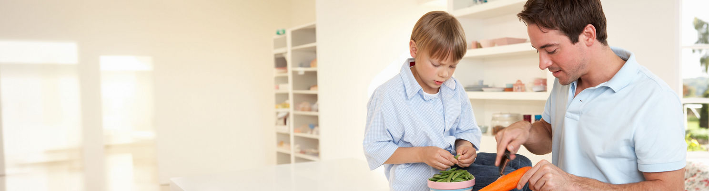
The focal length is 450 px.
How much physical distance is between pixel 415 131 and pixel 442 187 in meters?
0.36

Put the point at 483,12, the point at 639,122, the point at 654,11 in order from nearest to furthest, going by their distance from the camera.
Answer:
the point at 639,122 → the point at 654,11 → the point at 483,12

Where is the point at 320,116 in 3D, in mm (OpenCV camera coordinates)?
(-339, 214, 4594)

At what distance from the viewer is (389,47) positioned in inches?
190

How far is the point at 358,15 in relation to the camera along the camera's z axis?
4.64 metres

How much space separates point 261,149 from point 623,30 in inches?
197

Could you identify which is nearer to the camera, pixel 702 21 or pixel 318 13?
pixel 702 21

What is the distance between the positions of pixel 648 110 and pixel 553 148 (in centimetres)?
38

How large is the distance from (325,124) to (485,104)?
1634 millimetres

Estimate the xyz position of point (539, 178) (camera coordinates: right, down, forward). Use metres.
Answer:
(0.45, 0.20, 1.11)

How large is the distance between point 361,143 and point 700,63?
2930 mm

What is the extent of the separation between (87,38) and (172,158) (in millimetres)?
1756

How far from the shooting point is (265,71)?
258 inches

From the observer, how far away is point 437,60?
4.78ft

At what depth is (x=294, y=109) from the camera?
5.15 metres

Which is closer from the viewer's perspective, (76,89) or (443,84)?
(443,84)

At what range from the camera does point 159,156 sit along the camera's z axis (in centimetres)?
579

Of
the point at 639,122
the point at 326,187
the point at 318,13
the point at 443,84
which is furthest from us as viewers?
the point at 318,13

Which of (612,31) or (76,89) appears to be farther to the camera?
(76,89)

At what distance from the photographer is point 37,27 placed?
5.00m

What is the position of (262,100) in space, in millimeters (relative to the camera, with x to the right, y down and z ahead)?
(-1326, 72, 6578)

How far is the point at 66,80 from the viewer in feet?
17.0

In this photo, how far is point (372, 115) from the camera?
1539 mm
